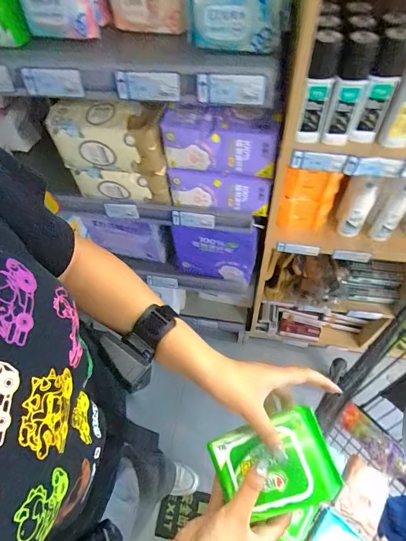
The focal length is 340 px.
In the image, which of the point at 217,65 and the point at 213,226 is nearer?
the point at 217,65

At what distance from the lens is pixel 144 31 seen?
1.889 ft

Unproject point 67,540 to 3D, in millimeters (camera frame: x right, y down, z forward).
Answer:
(-131, 262, 333)

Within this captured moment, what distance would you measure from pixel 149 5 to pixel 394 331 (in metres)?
0.747

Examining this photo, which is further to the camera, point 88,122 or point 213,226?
point 213,226

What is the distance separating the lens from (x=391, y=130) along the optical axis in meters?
0.530

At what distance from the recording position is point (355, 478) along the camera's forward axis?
74.4 cm

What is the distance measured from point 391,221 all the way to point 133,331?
23.21 inches

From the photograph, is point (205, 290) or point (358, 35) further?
point (205, 290)

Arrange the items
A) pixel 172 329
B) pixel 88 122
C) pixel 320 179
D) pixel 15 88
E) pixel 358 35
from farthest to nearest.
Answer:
pixel 320 179
pixel 88 122
pixel 15 88
pixel 358 35
pixel 172 329

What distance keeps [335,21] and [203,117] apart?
0.239 metres

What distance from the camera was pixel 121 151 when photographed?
62.7 cm

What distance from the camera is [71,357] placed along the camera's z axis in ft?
0.913

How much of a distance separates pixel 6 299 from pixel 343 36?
1.659 ft

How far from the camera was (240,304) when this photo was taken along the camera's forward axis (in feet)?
4.345

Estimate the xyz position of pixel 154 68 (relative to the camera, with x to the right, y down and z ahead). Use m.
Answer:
(-0.071, -0.296, 0.502)

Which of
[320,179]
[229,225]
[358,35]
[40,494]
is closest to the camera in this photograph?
[40,494]

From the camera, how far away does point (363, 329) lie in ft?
4.237

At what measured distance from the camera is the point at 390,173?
1.878 feet

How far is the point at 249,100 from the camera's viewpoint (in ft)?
1.635

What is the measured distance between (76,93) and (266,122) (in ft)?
1.022

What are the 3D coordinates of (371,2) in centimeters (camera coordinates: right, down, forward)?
(24.0, -38.0, 48.7)

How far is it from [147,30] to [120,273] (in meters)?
0.437
